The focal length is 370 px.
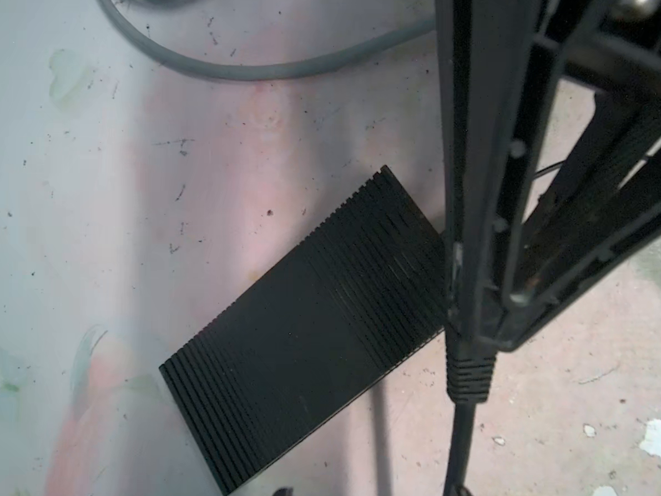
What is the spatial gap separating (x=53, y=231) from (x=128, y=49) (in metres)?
0.118

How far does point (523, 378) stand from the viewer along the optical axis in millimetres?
151

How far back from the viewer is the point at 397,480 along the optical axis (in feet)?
0.532

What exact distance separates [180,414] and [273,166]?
127mm

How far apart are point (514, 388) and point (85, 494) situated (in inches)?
9.65

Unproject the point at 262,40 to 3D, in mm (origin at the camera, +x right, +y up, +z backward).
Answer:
(-36, 108, -228)

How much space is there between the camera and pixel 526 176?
63 mm

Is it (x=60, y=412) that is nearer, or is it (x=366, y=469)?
(x=366, y=469)

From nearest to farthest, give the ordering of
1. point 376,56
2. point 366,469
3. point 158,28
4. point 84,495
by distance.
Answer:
point 366,469 → point 376,56 → point 84,495 → point 158,28

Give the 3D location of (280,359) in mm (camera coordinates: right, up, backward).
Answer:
(-23, -50, -175)

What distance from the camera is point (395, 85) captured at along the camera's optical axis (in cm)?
19.5

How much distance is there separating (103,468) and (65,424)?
37 millimetres

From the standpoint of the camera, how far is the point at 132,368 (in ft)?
0.731

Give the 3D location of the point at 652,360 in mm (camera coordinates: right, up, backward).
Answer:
(132, -42, -136)

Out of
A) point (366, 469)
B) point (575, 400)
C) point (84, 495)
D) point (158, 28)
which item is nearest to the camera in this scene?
point (575, 400)

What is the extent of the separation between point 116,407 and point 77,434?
0.104ft

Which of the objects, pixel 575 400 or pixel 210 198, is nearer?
pixel 575 400

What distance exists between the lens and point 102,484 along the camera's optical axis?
218mm

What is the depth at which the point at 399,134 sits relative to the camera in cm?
19.0

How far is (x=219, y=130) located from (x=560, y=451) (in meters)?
0.230

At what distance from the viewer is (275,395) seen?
0.172 meters

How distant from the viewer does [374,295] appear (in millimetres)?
163

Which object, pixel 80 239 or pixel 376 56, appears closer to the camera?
pixel 376 56
